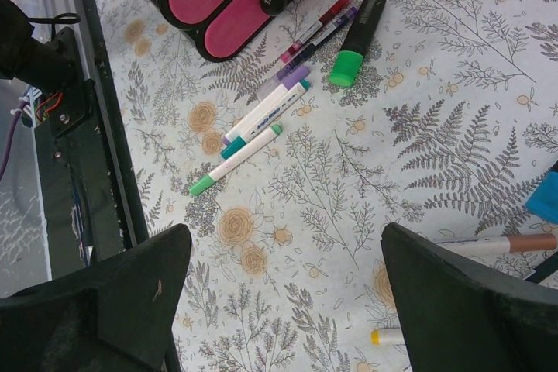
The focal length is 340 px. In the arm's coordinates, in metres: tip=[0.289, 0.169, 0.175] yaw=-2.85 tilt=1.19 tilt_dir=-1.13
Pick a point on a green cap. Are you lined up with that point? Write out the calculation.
Green cap: at (346, 66)
Going straight down, the gripper lands at: (355, 260)
Offset right in the picture ≈ 0.008 m (as if seen from straight overhead; perspective puts the point's pixel left of the landing spot)
Offset up in the picture ≈ 0.190 m
Picture right, in the arm's axes = (cos(yaw), sin(yaw)) = (cos(-2.85), sin(-2.85)) = (-0.958, -0.287)
Picture up, in the arm's axes = (-sin(yaw), cos(yaw)) = (0.287, -0.958)
Move = offset right · picture right + offset up · picture up = 0.008 · (-0.958, -0.287) + 0.190 · (0.287, -0.958) = (0.047, -0.184) m
New position = tip + move = (0.289, 0.169) + (0.047, -0.184) = (0.336, -0.015) m
Distance to move = √(0.047² + (-0.184)²) = 0.190 m
Lined up (within 0.02 m)? 0.190 ≥ 0.02, so no
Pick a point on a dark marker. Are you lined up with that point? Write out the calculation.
Dark marker: at (365, 23)
Going straight down, the gripper lands at: (355, 260)
Offset right in the picture ≈ 0.030 m
Offset up in the picture ≈ 0.236 m
Picture right, in the arm's axes = (cos(yaw), sin(yaw)) = (cos(-2.85), sin(-2.85)) = (-0.958, -0.287)
Picture up, in the arm's axes = (-sin(yaw), cos(yaw)) = (0.287, -0.958)
Move = offset right · picture right + offset up · picture up = 0.030 · (-0.958, -0.287) + 0.236 · (0.287, -0.958) = (0.039, -0.235) m
New position = tip + move = (0.289, 0.169) + (0.039, -0.235) = (0.328, -0.066) m
Distance to move = √(0.039² + (-0.235)²) = 0.238 m
Lined up (within 0.02 m)? 0.238 ≥ 0.02, so no
